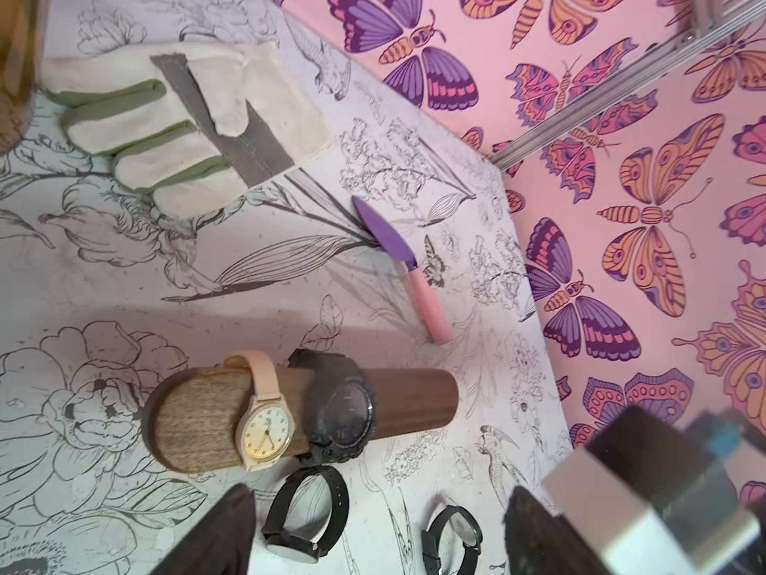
**Distance, please: fingertips to the chunky black watch @ (340,416).**
129mm

**How much distance separates the camera from the stand @ (418,403)?**
298mm

**State whether the slim black watch @ (289,546) appears left or right of the gripper.**
Left

**Up or down relative to the camera picture to get the arm pointing at the slim black watch @ (289,546)?**
Down

**What depth does the camera see the slim black watch @ (289,546) at?**
239mm

**What's the range from the camera to the cream-dialled watch @ (264,431)?**
195mm

**Check whether the end effector's approach axis comes within 40mm of the cream-dialled watch @ (264,431).**
No

**Relative to my gripper, is the stand @ (418,403) on the left or the right?**
Right

